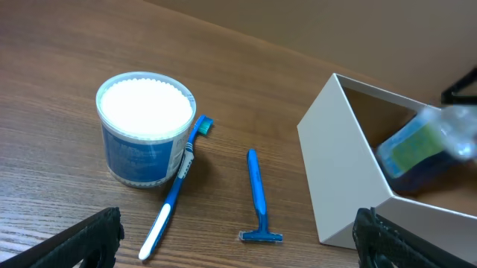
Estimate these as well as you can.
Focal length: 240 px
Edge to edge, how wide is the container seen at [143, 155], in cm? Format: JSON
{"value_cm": 6.5}
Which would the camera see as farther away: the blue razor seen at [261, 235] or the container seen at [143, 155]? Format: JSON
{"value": "blue razor"}
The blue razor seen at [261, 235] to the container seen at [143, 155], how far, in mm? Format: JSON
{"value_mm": 133}
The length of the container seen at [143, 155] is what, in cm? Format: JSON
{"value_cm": 10.8}
